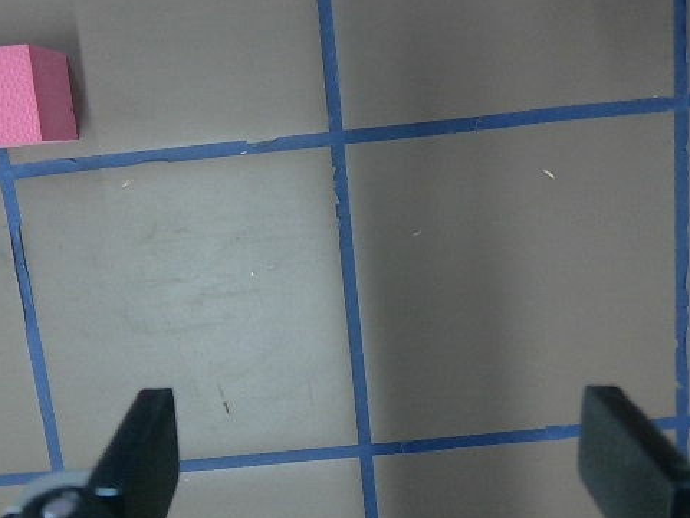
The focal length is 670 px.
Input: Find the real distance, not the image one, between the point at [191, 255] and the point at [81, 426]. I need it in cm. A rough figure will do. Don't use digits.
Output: sixteen centimetres
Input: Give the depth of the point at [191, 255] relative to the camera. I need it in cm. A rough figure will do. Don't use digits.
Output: forty-nine centimetres
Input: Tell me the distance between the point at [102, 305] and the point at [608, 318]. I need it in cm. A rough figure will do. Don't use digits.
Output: thirty-seven centimetres
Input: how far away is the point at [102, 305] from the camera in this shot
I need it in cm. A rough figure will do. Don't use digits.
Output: fifty centimetres
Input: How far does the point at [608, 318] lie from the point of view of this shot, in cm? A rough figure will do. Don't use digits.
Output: fifty centimetres
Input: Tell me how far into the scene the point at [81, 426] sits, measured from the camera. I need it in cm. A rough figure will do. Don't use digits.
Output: fifty-two centimetres
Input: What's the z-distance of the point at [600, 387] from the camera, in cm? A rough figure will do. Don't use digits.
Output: fourteen centimetres
